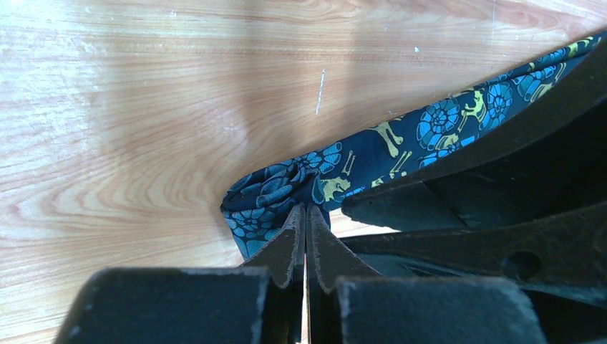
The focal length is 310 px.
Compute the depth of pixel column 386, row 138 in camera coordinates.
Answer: roughly 18.4 cm
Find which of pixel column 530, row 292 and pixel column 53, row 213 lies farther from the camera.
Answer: pixel column 53, row 213
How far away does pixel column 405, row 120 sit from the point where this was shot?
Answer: roughly 19.0 cm
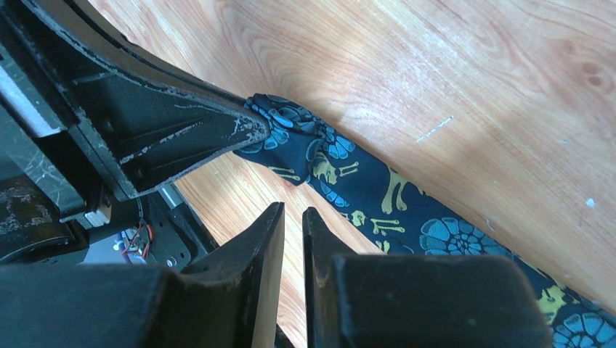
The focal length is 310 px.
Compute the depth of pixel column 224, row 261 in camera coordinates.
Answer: roughly 7.9 cm
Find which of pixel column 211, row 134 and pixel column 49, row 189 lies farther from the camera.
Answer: pixel column 211, row 134
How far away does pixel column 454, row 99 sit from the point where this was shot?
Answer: roughly 15.0 cm
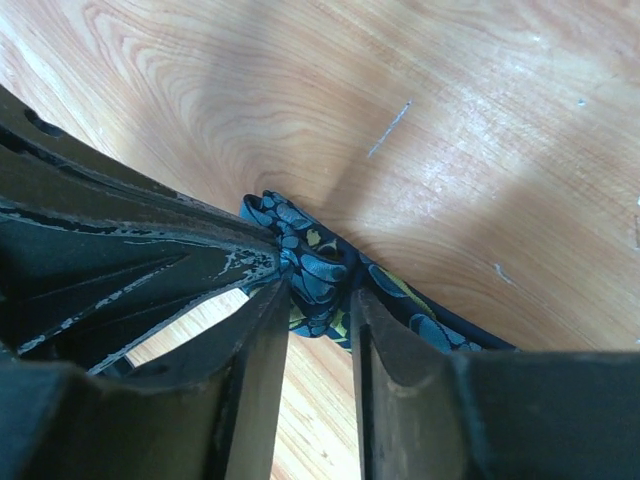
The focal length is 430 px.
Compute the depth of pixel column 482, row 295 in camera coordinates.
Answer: roughly 13.0 cm
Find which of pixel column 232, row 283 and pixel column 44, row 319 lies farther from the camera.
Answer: pixel column 232, row 283
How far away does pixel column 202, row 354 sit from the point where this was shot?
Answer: roughly 8.3 cm
